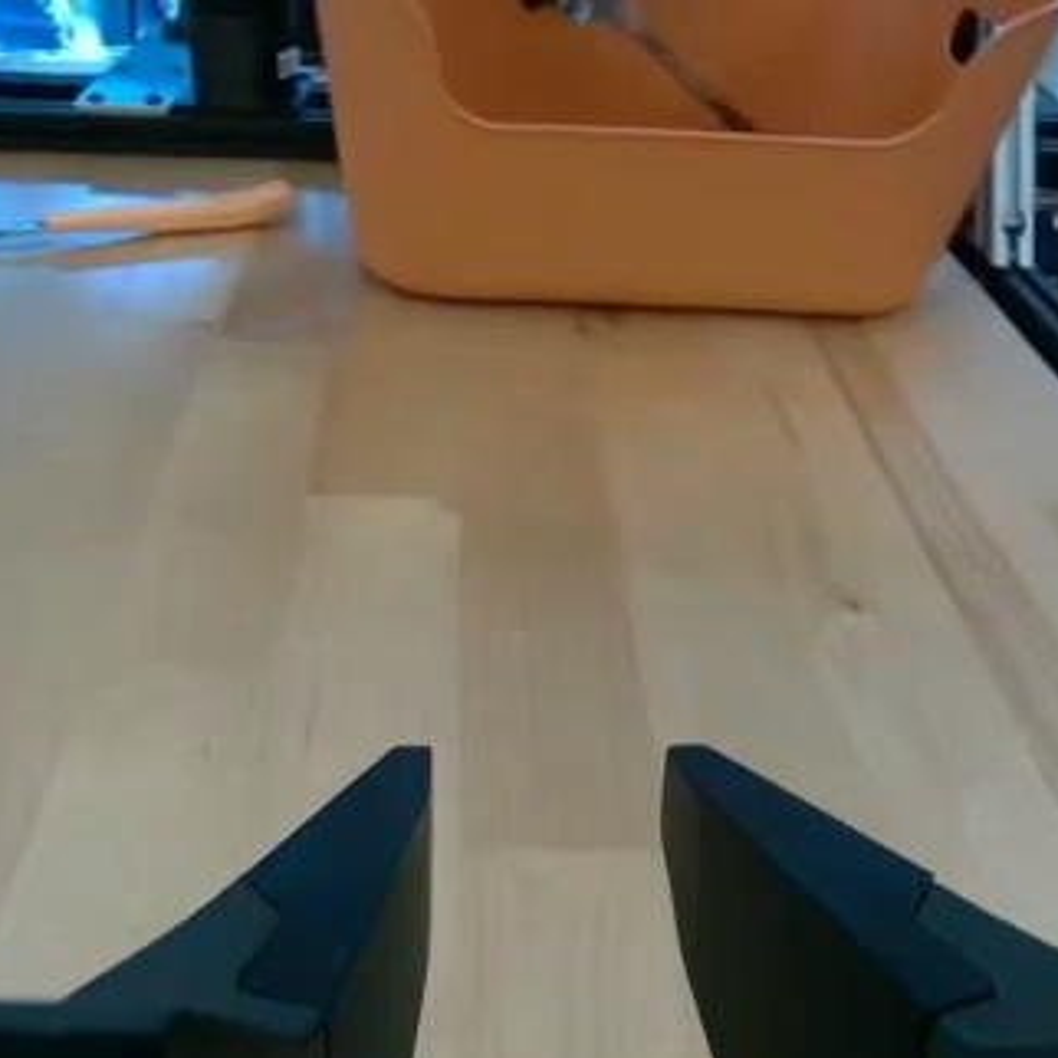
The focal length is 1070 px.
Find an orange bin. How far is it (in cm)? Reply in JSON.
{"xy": [635, 198], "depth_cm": 39.1}
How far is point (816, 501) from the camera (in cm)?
33.8
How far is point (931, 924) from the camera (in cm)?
6.8
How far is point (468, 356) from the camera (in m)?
0.401
